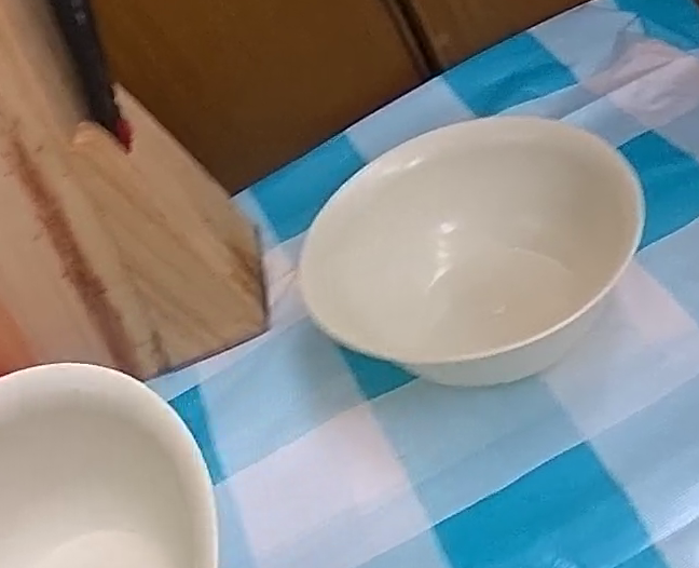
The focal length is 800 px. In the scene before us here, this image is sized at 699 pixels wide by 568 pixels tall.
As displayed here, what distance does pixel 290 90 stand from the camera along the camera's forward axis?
0.385 metres

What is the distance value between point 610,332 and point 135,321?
18.0cm

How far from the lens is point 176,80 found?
361 millimetres

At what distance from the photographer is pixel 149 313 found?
31.2 cm

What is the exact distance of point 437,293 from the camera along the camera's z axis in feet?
0.949

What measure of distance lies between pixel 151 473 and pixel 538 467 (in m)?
0.124

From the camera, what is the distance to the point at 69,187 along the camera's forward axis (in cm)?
27.1

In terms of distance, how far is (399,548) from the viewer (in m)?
0.232

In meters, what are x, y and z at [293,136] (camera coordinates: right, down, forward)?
(-0.025, -0.074, 0.398)

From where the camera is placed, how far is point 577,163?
0.877 ft

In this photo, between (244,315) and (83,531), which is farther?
(244,315)

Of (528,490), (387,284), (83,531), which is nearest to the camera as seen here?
(83,531)

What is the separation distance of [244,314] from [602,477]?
0.158 m

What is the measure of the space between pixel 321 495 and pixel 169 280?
0.104m

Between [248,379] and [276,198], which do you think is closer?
[248,379]

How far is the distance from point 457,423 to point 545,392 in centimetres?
3.1

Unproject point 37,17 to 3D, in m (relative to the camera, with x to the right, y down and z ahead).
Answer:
(-0.099, -0.094, 0.248)

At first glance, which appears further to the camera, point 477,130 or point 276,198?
point 276,198

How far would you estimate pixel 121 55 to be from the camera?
345 millimetres

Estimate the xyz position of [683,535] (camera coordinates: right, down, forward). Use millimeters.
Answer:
(95, 63, 202)

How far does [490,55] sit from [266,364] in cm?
20.0

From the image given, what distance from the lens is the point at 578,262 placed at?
10.56 inches

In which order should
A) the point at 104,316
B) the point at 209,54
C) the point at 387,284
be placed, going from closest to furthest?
the point at 387,284
the point at 104,316
the point at 209,54
